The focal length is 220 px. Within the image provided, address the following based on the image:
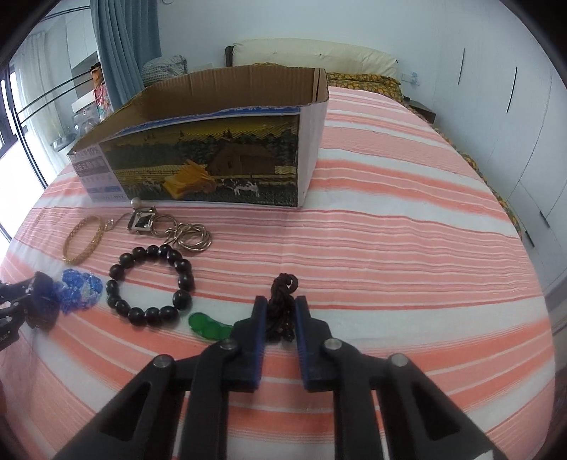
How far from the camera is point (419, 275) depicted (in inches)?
5.31

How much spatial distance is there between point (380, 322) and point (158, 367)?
11.9 centimetres

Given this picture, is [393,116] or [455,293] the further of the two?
[393,116]

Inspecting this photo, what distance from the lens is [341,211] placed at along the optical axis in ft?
0.572

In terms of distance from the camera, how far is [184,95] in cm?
26.4

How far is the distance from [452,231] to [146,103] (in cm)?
46.4

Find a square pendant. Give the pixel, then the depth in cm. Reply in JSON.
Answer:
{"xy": [184, 237], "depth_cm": 15.7}

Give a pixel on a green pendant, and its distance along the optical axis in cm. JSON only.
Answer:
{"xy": [205, 324], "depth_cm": 11.6}

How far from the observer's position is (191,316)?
0.118 m

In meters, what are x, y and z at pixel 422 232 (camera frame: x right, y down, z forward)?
(0.124, -0.010, 0.159)

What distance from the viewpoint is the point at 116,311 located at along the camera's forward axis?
114 millimetres

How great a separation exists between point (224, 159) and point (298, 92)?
19.7 centimetres

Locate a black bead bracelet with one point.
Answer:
(149, 312)

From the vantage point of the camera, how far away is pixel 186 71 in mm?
1655

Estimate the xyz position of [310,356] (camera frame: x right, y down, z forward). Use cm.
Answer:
(1.2, 4.3, 7.5)

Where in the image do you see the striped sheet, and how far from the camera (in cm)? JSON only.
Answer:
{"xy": [389, 265], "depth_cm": 14.1}

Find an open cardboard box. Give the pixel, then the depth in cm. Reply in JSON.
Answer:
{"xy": [212, 159], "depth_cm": 14.8}

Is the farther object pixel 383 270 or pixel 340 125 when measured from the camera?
pixel 340 125

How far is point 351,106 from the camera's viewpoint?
14.77 inches

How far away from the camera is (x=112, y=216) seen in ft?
0.602

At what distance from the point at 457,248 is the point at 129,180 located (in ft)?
1.038

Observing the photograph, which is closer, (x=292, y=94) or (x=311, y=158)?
(x=311, y=158)
